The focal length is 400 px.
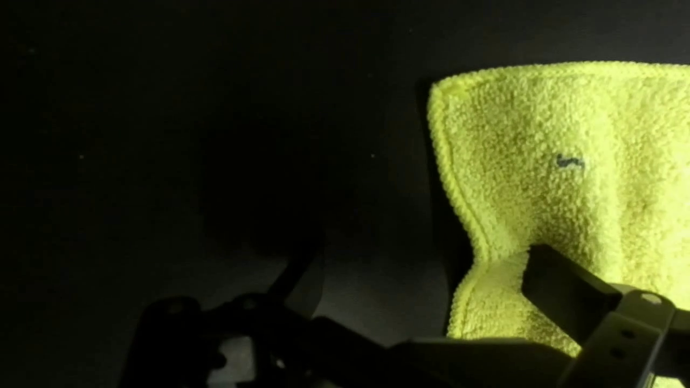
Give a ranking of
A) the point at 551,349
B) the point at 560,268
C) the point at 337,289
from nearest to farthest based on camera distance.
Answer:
the point at 551,349 < the point at 560,268 < the point at 337,289

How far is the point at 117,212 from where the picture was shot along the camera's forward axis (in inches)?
5.84

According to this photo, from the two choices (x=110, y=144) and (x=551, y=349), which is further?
(x=110, y=144)

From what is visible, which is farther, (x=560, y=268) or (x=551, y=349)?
(x=560, y=268)

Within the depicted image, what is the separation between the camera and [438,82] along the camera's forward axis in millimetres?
143

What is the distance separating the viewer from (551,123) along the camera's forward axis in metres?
0.142

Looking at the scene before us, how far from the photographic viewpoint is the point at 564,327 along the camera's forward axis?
13.3 centimetres

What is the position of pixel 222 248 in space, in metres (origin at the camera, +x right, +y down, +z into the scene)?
(-0.047, 0.021, 0.153)

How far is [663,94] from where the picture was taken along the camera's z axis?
145mm

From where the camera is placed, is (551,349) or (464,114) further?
(464,114)

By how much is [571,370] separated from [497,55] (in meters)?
0.108

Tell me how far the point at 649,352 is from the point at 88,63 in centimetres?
18.2

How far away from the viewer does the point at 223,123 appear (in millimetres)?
144

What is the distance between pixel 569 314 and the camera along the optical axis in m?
0.130

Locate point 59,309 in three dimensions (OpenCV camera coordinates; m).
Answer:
(-0.112, 0.044, 0.155)

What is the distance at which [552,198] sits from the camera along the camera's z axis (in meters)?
0.146

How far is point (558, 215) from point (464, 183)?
0.037 metres

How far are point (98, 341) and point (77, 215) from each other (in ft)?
0.171

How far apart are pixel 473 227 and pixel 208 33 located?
0.389ft

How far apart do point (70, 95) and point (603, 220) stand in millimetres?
198

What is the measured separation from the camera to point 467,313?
0.516ft

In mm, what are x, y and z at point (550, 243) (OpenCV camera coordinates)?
(78, 18, 151)

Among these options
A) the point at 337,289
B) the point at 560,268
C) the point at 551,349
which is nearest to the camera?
the point at 551,349
